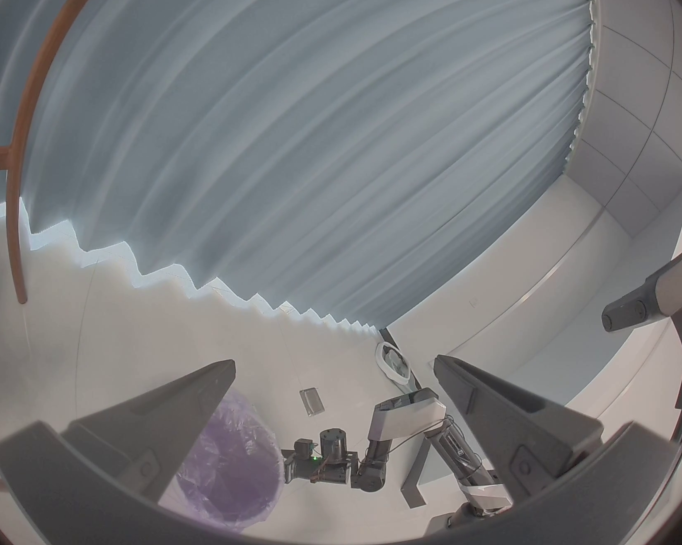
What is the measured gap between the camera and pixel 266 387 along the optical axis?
2.331 ft

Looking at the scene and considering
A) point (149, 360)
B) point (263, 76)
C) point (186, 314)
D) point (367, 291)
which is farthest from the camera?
point (367, 291)

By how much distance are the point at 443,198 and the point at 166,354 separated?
1.23m

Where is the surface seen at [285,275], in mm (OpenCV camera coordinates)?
(-236, 14, 904)

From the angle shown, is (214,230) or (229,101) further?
(214,230)

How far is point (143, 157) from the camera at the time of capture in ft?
1.06

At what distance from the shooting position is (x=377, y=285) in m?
1.30

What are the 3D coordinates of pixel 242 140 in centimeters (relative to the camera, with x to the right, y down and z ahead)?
(-21.3, -28.6, 38.9)

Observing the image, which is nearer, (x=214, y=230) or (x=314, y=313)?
(x=214, y=230)

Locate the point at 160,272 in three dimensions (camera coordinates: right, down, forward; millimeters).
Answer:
(-628, 9, 607)

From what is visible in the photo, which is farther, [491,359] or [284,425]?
[491,359]

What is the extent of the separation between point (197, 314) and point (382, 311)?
4.549 feet

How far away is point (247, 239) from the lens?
0.62 meters

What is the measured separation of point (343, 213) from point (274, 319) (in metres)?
0.62

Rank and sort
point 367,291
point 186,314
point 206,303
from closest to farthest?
point 186,314 < point 206,303 < point 367,291

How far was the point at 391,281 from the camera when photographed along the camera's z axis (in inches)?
52.49

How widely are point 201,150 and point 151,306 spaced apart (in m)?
0.48

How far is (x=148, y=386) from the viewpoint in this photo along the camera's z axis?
38.8 cm

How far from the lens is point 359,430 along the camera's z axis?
94.5cm

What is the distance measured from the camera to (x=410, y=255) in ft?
3.93

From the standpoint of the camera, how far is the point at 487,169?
2.987 feet

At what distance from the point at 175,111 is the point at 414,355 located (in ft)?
7.57

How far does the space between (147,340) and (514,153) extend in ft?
5.84
